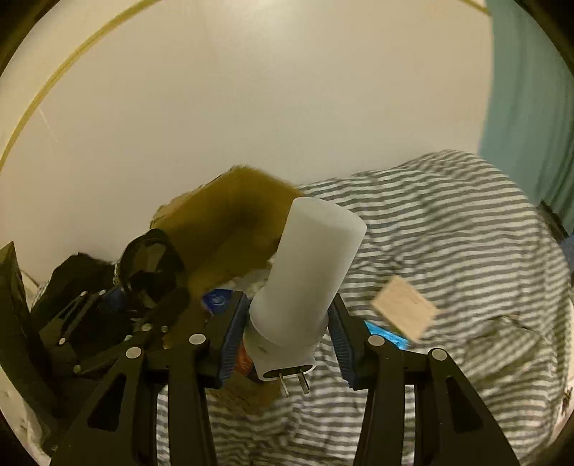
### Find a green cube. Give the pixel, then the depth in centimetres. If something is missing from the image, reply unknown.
unknown

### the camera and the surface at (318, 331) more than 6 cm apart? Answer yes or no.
Yes.

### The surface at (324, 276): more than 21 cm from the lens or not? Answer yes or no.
No.

